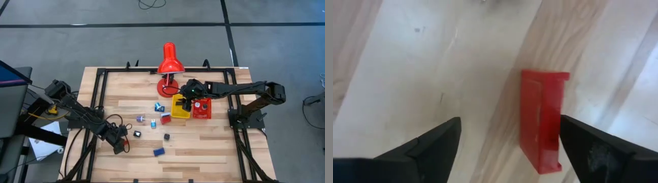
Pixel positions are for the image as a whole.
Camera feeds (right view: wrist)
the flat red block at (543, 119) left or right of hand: right
